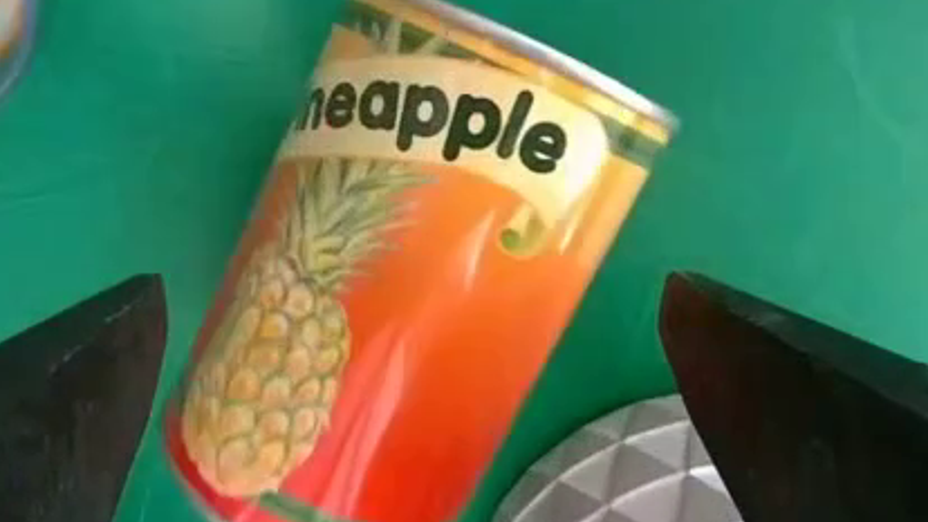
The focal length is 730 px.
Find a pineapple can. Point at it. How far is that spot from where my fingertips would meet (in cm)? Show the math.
Where the fingertips would meet: pixel (430, 310), depth ~ 10.9 cm
Pineapple can: pixel (413, 328), depth ~ 10.5 cm
Ahead = object depth - fingertip depth = 10.5 - 10.9 = -0.4 cm
Right of the fingertips ~ -0.3 cm
Down from the fingertips ~ 0.2 cm
Distance = sqrt(ahead**2 + right**2 + down**2) = sqrt((-0.4)**2 + (-0.3)**2 + 0.2**2) = 0.5 cm
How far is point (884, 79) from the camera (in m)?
0.173
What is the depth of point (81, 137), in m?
0.184
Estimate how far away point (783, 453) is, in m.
0.082
